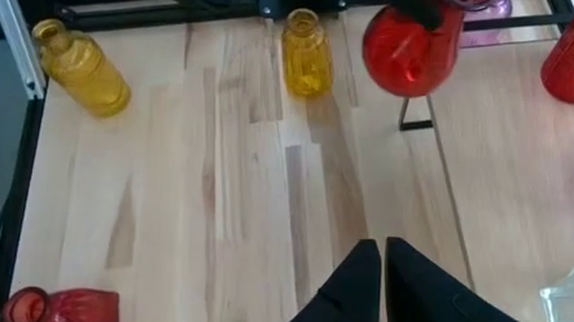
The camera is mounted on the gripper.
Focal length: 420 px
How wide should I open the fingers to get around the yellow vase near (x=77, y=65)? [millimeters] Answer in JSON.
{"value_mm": 61}
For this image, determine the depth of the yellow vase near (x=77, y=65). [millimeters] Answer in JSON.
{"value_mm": 469}
